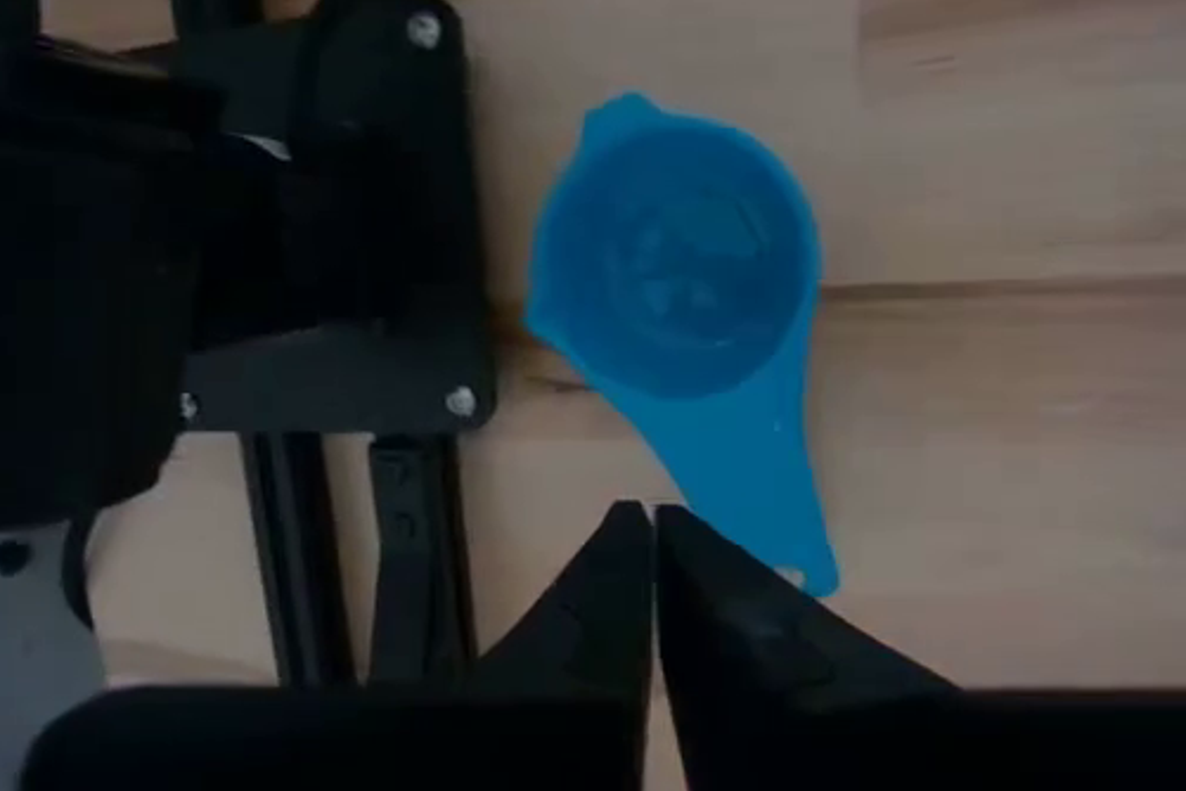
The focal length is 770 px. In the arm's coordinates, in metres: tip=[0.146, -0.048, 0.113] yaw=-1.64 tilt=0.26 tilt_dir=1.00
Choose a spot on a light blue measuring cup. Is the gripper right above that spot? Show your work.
Light blue measuring cup: at (682, 238)
Spot straight below the gripper: (713, 409)
Error right in the image: about -0.010 m
Error up in the image: about 0.043 m
Image right, in the arm's axes = (cos(yaw), sin(yaw)) = (cos(-1.64), sin(-1.64)) = (-0.069, -0.998)
Image up, in the arm's axes = (-sin(yaw), cos(yaw)) = (0.998, -0.069)
Move = error right * image right + error up * image up = -0.010 * (-0.069, -0.998) + 0.043 * (0.998, -0.069) = (0.044, 0.007) m
Target = tip + move = (0.146, -0.048) + (0.044, 0.007) = (0.190, -0.041) m
Length of the move = sqrt(0.044^2 + 0.007^2) = 0.045 m
Lined up (within 0.02 m)? 0.045 >= 0.02, so no
